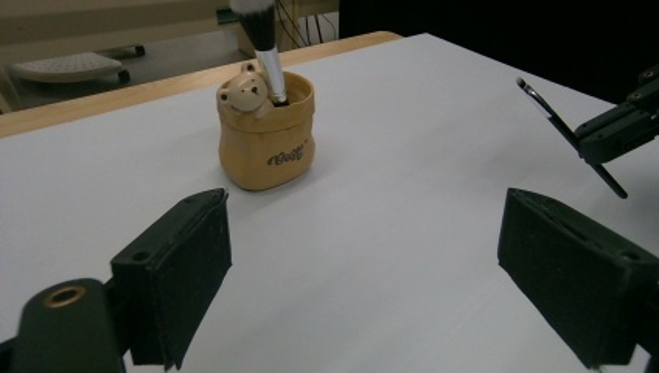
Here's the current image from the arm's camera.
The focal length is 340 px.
Between the spot at x=232, y=24 and the makeup brush at x=260, y=39, the more distant from the lens is the spot at x=232, y=24.
Between the tan bear-shaped cup at x=266, y=140 and the spot at x=524, y=137, the more distant from the lens is the spot at x=524, y=137.
Between the spot at x=546, y=347 and the spot at x=122, y=274, the more distant from the lens is the spot at x=546, y=347.
